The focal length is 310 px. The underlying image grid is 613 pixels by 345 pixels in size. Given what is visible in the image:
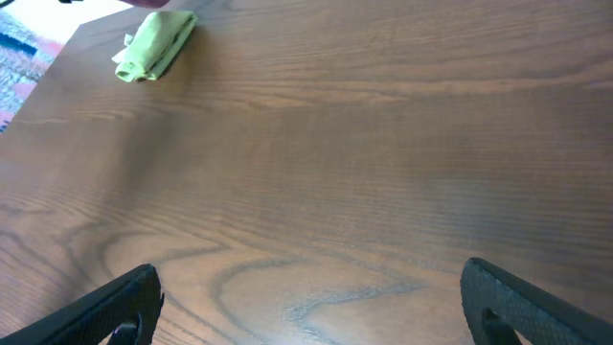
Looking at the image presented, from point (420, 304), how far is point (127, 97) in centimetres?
58.5

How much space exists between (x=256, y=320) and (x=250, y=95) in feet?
0.922

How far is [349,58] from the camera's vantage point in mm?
379

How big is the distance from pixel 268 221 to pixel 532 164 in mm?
238

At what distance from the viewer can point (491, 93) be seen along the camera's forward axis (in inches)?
11.16

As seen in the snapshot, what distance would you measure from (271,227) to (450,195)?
0.559 feet

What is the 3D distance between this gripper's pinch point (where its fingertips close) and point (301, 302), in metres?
0.194

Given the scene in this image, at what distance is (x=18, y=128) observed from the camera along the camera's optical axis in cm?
72.8

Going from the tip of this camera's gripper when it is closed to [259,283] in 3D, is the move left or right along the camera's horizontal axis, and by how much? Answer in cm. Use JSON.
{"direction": "left", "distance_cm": 4.2}

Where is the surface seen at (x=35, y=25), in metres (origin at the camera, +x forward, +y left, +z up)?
(1.007, 0.875, 0.477)

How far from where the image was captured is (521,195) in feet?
0.779

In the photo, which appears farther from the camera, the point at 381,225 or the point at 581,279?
the point at 381,225

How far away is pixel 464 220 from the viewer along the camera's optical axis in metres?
0.246

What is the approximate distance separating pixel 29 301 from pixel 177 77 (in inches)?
15.49

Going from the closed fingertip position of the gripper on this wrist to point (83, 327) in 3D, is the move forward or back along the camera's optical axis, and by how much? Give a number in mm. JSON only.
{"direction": "back", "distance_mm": 26}

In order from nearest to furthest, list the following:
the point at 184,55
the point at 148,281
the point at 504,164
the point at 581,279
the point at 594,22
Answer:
the point at 148,281 → the point at 581,279 → the point at 504,164 → the point at 594,22 → the point at 184,55

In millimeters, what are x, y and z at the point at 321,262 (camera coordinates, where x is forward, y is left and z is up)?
(280, -16, -82)

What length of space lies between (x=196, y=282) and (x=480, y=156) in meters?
0.300

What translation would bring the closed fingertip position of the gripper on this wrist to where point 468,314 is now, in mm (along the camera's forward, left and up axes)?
(-10, -46, -5)

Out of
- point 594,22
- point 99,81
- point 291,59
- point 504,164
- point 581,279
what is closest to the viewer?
point 581,279

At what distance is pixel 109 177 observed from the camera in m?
0.479

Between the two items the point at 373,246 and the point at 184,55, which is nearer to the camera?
the point at 373,246

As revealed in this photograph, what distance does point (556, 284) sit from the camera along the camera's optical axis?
206mm

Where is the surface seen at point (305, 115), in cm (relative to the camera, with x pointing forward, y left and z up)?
(36.7, -0.2, 6.6)

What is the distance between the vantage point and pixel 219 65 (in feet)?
1.608

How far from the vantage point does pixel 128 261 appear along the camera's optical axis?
382 millimetres
